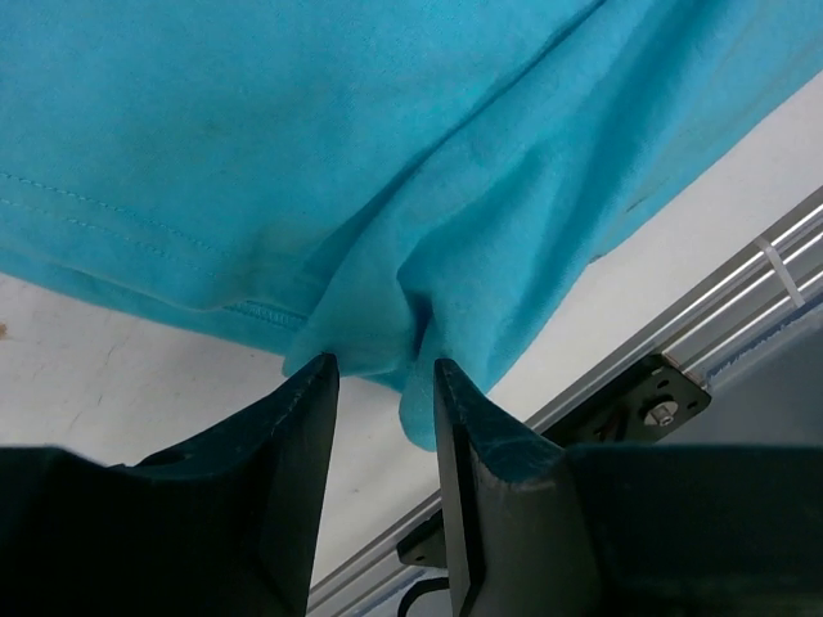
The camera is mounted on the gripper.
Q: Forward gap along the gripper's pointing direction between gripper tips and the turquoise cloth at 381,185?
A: about 34mm
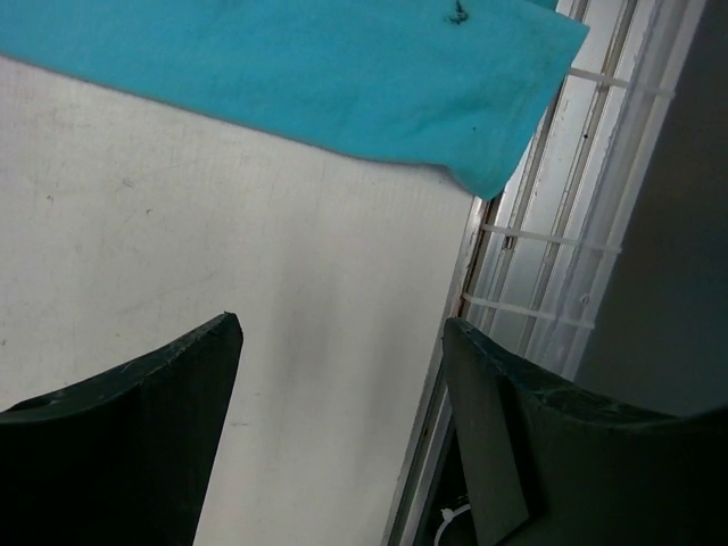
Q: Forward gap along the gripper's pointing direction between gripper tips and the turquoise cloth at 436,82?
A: about 159mm
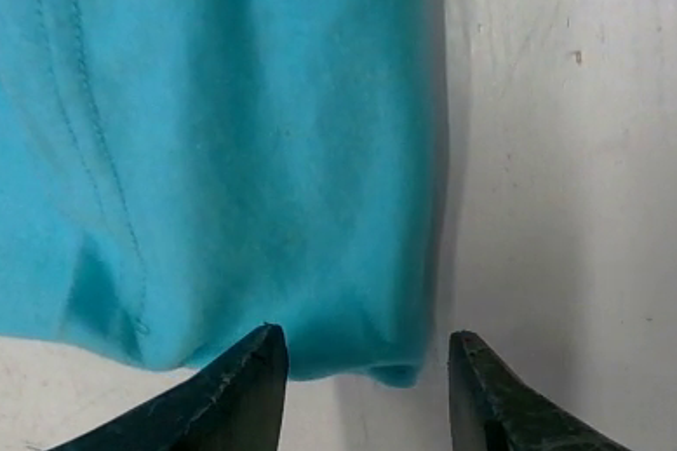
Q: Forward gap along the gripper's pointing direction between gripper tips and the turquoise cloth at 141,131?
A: about 25mm
